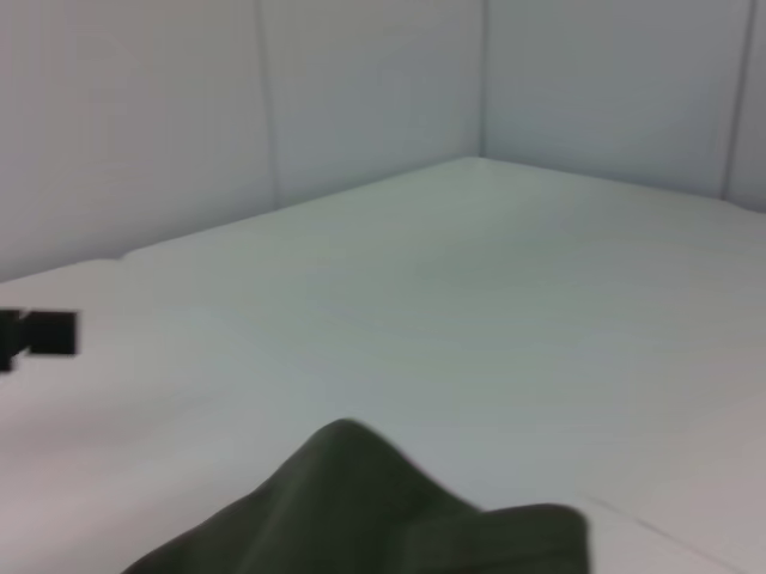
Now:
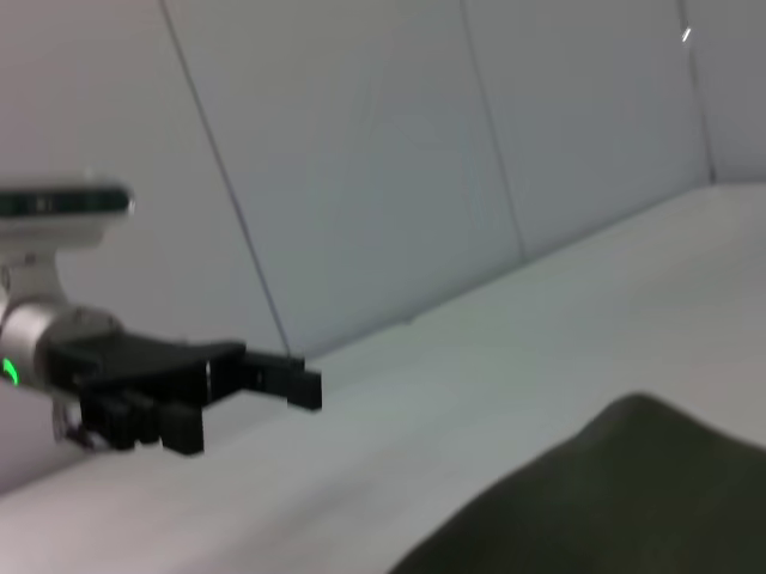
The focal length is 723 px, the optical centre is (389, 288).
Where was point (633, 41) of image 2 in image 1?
out of view
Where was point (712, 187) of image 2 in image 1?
[480, 158]
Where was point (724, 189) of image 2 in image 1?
[491, 167]
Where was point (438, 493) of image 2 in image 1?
[87, 537]
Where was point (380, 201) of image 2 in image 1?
[99, 95]
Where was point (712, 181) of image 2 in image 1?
[481, 153]
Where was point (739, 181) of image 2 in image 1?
[505, 161]
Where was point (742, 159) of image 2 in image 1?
[513, 140]
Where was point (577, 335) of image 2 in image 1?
[320, 312]
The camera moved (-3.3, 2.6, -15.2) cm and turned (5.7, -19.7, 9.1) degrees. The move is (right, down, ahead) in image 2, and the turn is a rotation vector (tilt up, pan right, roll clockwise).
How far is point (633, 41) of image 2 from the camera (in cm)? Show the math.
In image 1: out of view, so can't triangulate
Depth ~ 110.3 cm
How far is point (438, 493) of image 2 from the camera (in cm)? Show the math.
In image 1: (87, 537)
Lens distortion: small
With the camera's turn undone = (87, 537) rotated by (-5.7, 19.7, -9.1) degrees = (391, 625)
Disparity in y = 625 - 493 = 132 px
Pixels from centre = 625 - 288 = 337 px
Depth = (focal length * move down - pixels from centre * move ahead) / disparity = (723 * 2.6 - 337 * (-15.2)) / 132 = (1879.8 - (-5122.4)) / 132 = 7002.2 / 132 = 53.0 cm
